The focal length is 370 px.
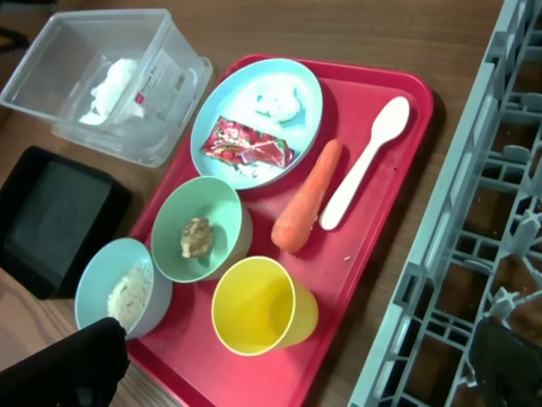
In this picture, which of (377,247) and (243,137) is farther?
(243,137)

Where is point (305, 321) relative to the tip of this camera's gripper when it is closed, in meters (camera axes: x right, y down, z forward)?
(0.022, 0.064, 0.210)

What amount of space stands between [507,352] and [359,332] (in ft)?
0.86

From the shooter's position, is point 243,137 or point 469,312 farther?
point 243,137

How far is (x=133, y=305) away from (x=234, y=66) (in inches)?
13.38

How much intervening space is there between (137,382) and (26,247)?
0.33m

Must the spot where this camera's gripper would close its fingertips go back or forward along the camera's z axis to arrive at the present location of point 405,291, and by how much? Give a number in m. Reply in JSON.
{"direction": "forward", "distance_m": 0.148}

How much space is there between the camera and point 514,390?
7.5cm

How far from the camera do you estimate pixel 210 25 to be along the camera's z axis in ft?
1.98

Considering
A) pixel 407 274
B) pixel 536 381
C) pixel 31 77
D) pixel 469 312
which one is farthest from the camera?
pixel 31 77

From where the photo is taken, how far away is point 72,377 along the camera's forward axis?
7.7 cm

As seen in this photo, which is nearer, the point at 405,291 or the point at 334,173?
the point at 405,291

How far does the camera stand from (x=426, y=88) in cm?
36.4

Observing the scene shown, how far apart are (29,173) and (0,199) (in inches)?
2.34

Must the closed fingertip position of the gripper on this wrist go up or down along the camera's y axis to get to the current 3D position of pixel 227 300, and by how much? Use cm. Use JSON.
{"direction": "down", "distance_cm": 4.9}

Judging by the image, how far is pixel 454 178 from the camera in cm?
24.2

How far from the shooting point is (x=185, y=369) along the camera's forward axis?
39.5 cm

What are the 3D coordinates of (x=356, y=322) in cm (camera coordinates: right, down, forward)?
(7.8, 10.9, 33.0)

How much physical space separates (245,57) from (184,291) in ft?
1.05

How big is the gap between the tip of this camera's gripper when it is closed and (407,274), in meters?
0.17

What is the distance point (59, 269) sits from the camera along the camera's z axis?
54.9cm

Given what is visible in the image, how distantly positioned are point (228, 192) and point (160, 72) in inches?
7.78

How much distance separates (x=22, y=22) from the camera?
0.82m

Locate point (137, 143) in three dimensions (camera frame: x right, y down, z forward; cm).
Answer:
(-17.7, -8.1, 50.2)

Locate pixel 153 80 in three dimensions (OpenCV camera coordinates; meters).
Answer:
(-0.149, -0.156, 0.477)

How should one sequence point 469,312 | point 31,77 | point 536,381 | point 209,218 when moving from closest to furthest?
point 536,381
point 469,312
point 209,218
point 31,77

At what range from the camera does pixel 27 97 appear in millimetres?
650
